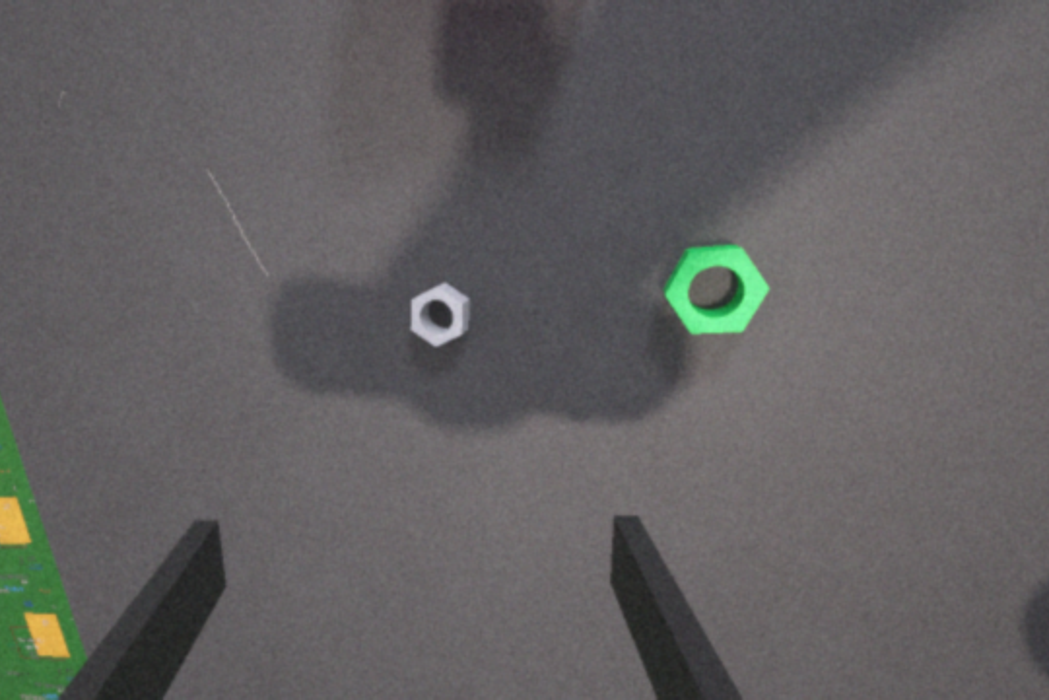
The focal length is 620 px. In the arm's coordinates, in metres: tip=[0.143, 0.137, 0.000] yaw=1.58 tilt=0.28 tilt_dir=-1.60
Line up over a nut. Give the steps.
Nut: pixel (424, 315)
Going straight down, the gripper lands at: (497, 413)
Error right in the image ≈ -0.026 m
Error up in the image ≈ 0.039 m
Image right, in the arm's axes = (cos(yaw), sin(yaw)) = (cos(1.58), sin(1.58)) = (-0.009, 1.000)
Image up, in the arm's axes = (-sin(yaw), cos(yaw)) = (-1.000, -0.009)
Move = error right · image right + error up · image up = -0.026 · (-0.009, 1.000) + 0.039 · (-1.000, -0.009) = (-0.039, -0.026) m
Target = tip + move = (0.143, 0.137) + (-0.039, -0.026) = (0.104, 0.111) m
Distance to move = √((-0.039)² + (-0.026)²) = 0.047 m
Lined up to begin with (within 0.02 m)? 0.047 ≥ 0.02, so no
